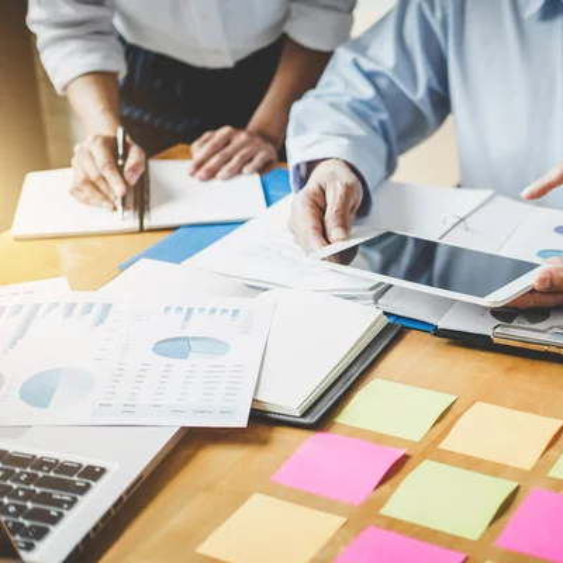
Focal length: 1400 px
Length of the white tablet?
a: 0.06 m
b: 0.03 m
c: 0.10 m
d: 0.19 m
d
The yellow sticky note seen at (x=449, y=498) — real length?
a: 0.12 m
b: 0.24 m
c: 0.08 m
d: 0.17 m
c
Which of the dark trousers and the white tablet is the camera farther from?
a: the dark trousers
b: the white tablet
a
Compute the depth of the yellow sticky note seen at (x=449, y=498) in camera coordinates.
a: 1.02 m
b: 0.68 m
a
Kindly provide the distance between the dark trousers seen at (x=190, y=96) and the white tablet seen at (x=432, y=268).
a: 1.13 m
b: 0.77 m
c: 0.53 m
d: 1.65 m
b
